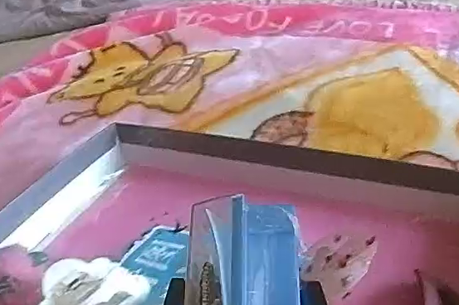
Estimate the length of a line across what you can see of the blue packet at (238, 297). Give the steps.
Actual size: about 2.6 cm
Endpoints: (186, 297), (300, 297)
Size in the image = 300 - 186 = 114 px
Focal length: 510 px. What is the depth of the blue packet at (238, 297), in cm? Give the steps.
Distance from the camera = focal length * actual size / size in the image = 510 * 2.6 / 114 = 11.6 cm
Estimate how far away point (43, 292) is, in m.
0.256
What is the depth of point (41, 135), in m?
0.489
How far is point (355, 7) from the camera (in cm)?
70.6
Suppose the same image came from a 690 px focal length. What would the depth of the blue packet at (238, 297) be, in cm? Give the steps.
Distance from the camera = focal length * actual size / size in the image = 690 * 2.6 / 114 = 15.7 cm
